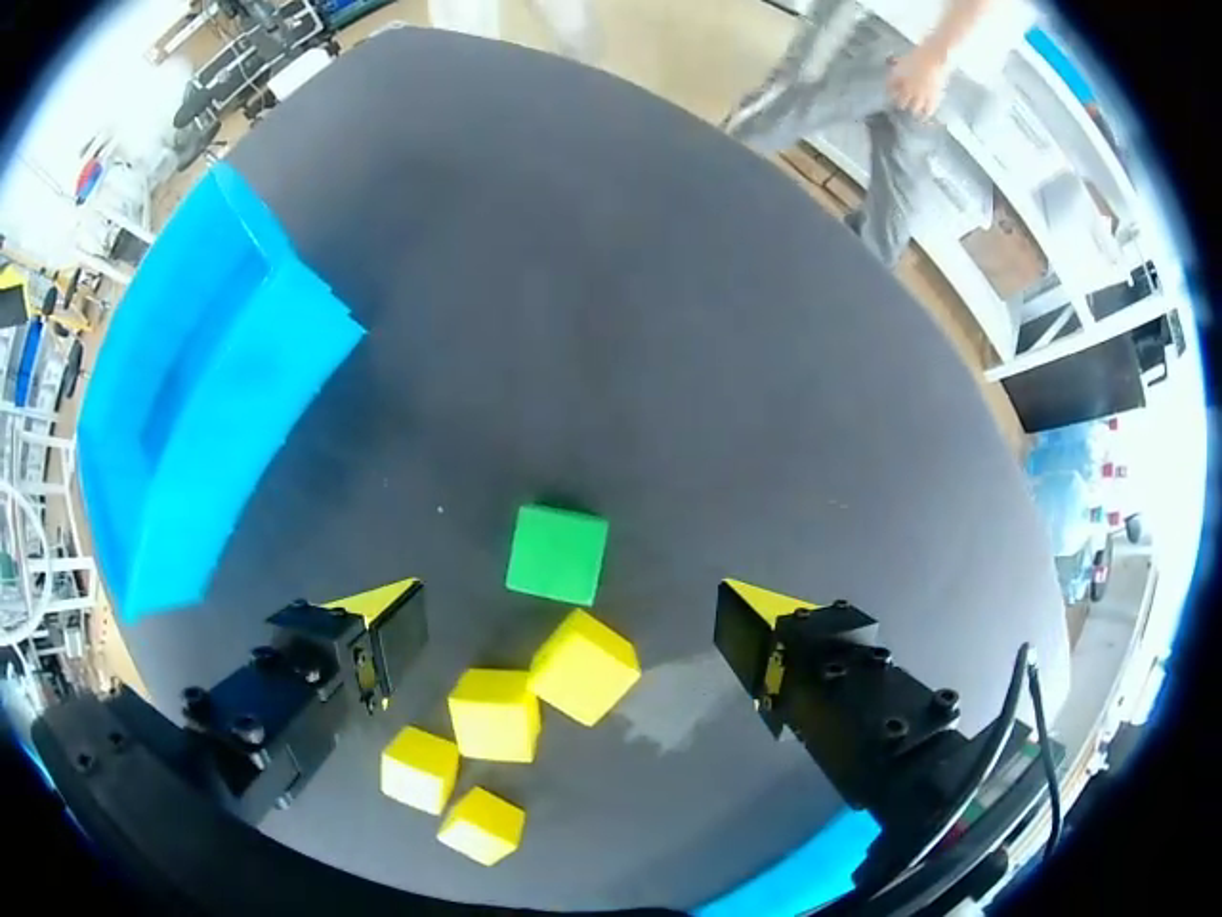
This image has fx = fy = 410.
> Could you tell me the width of the green cube at (x=558, y=549) (mm)? Format: JSON
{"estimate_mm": 29}
> Give me the depth of the yellow cube at (x=583, y=669). Answer in mm. Format: JSON
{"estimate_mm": 121}
